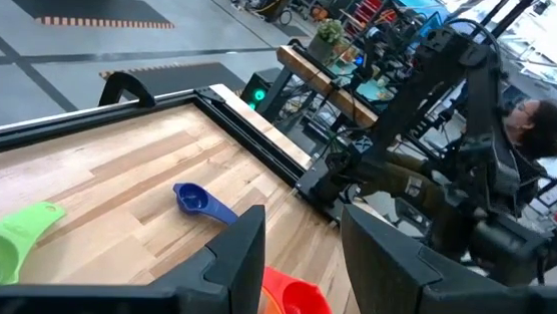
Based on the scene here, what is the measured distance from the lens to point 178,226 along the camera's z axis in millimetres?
474

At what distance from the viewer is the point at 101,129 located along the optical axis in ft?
1.746

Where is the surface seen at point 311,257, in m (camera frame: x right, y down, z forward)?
(0.059, 0.182, 0.584)

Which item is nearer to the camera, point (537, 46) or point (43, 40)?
point (43, 40)

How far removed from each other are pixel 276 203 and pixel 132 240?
0.299 meters

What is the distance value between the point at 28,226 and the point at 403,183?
522 mm

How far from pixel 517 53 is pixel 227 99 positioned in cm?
486.2

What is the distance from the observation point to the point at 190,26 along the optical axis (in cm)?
372.8

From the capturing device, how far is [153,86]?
2386 mm

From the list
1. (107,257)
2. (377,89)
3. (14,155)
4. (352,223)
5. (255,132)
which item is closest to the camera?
(352,223)

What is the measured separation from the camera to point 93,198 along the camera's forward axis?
430mm

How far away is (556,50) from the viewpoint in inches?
158.44

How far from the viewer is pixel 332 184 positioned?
680 mm

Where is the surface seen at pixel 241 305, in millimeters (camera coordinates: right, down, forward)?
(-8, 31, 66)

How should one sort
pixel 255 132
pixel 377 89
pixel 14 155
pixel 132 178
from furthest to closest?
pixel 377 89, pixel 255 132, pixel 132 178, pixel 14 155

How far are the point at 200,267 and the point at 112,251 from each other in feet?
1.273

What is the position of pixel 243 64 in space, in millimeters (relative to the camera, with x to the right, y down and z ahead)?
(-399, -1061, 3762)

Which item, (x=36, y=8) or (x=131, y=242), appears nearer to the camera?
(x=131, y=242)

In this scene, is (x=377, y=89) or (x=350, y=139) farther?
(x=377, y=89)

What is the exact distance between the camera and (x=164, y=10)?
364.7 cm

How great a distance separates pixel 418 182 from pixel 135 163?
18.08 inches

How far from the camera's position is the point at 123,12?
3.047 meters

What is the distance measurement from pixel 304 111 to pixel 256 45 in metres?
2.118
